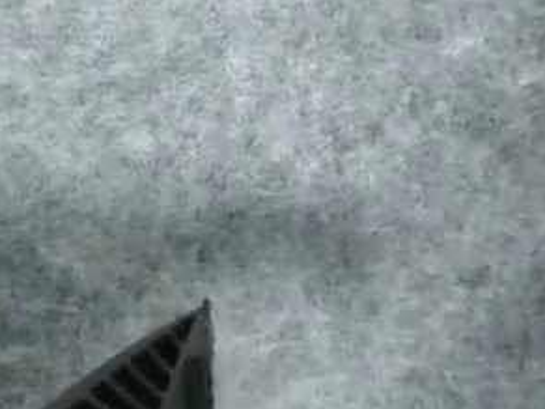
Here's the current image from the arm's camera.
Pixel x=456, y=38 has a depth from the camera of 185 mm.
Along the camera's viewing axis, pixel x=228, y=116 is 166 mm out.
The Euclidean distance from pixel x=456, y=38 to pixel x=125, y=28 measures 72 mm.
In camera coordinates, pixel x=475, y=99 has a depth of 182 mm.
